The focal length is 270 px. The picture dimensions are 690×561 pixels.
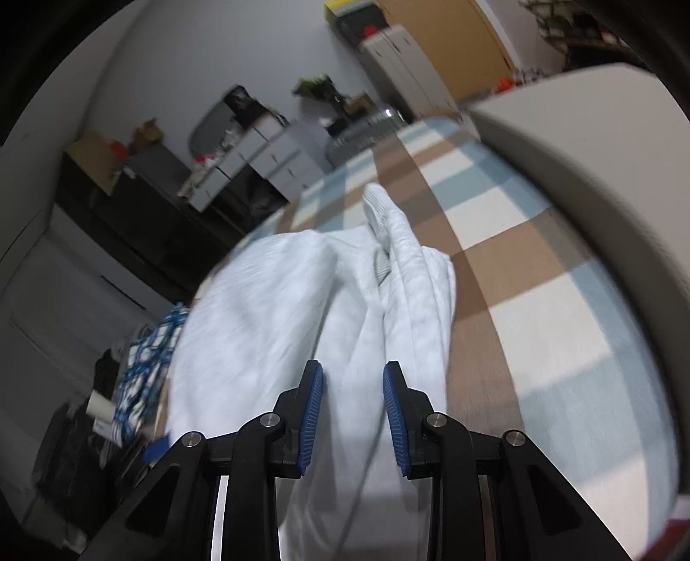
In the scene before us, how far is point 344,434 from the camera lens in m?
0.117

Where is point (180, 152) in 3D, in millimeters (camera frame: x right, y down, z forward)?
(-1538, -1308, 1746)

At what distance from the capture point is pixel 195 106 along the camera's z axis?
4.822ft

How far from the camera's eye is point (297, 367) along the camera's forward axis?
0.128 meters

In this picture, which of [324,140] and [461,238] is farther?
[324,140]

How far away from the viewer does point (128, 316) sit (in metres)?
2.441

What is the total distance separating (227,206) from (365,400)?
236.5 cm

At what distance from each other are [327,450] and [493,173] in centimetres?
28.8

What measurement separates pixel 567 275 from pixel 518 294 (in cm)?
3.8

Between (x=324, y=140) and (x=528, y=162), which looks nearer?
(x=528, y=162)

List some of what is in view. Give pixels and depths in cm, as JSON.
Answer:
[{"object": "sweatshirt", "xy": [302, 311], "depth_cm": 14.2}]

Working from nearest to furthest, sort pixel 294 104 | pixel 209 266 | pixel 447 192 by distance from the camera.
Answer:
pixel 447 192
pixel 294 104
pixel 209 266

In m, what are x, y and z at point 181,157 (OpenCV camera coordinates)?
(-1.542, -1.275, 1.782)

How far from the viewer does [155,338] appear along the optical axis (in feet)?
1.764

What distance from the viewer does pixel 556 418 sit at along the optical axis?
96mm

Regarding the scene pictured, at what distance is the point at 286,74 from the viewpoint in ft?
4.611

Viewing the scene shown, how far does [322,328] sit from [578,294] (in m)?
0.159

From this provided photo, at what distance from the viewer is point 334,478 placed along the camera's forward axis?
10.6 cm
